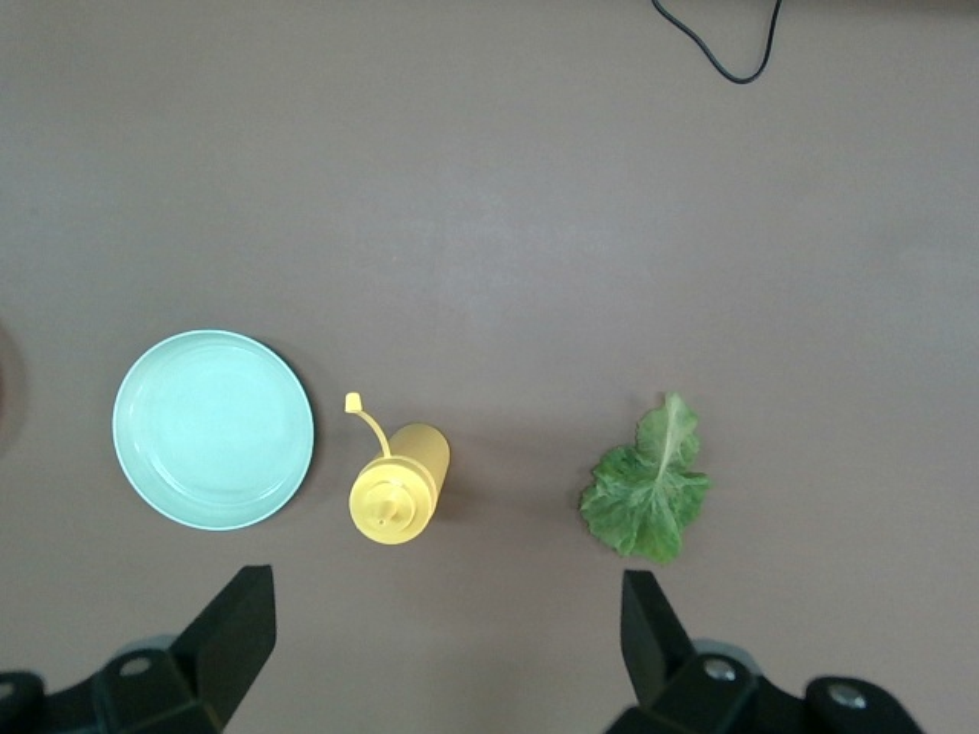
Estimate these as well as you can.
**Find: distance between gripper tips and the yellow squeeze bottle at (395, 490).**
roughly 10.6 in

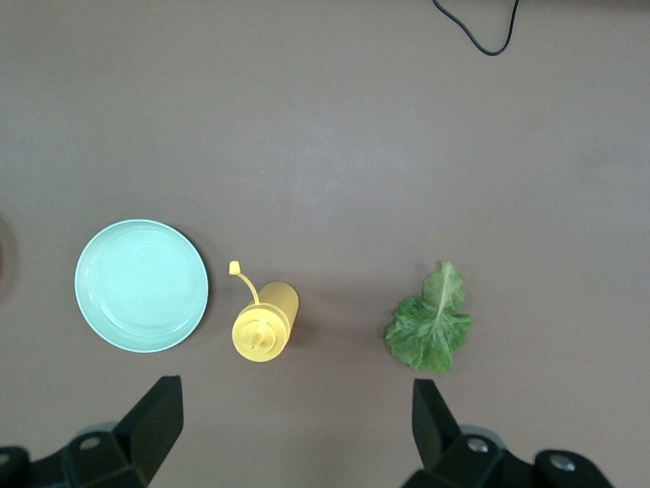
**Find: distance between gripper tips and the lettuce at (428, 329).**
roughly 17.7 in

